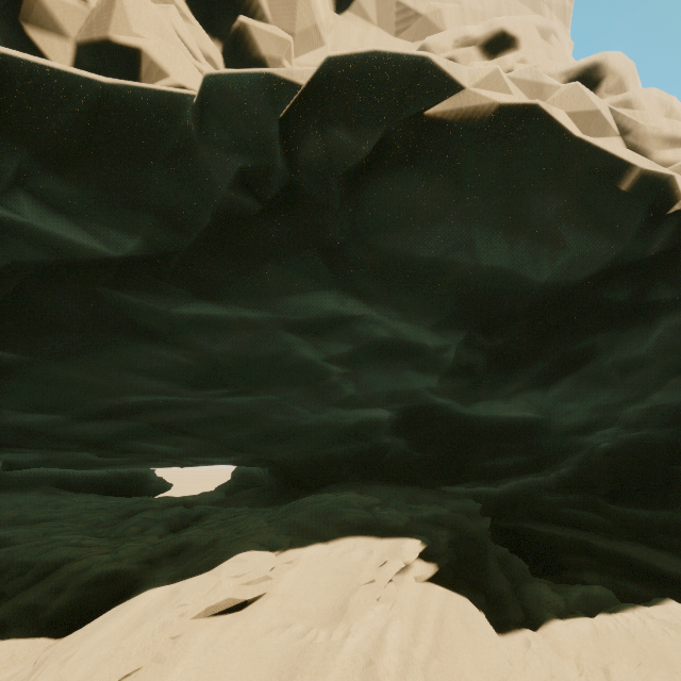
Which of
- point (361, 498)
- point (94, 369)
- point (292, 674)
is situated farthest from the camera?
point (361, 498)

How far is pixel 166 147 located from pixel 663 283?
7529 millimetres

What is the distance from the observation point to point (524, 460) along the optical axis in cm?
983

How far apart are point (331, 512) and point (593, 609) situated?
5192mm

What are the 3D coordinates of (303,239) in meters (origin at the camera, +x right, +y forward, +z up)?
(-0.47, 4.36, 1.29)

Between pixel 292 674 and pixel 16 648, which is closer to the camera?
pixel 292 674

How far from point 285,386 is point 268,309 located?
108 inches

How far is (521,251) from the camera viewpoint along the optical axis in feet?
17.9

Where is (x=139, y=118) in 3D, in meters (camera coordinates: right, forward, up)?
(-2.07, 3.52, 2.29)

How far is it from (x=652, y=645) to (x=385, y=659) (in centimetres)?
461

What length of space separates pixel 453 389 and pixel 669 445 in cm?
679

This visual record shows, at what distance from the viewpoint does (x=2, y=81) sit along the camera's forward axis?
9.76ft

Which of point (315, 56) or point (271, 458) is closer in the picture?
point (271, 458)

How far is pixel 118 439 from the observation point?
320 inches

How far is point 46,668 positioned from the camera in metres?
3.90

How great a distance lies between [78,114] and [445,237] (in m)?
4.45

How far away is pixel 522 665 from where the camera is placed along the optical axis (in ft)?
16.5

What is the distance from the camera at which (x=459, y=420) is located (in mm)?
9297

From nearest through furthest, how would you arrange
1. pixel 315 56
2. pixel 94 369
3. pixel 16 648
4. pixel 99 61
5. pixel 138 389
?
1. pixel 16 648
2. pixel 94 369
3. pixel 138 389
4. pixel 99 61
5. pixel 315 56

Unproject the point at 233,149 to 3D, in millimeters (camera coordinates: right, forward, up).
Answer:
(-1219, 3883, 2178)

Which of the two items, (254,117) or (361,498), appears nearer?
(254,117)

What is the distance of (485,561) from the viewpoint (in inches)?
261

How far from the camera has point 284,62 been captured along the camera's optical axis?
13133 millimetres
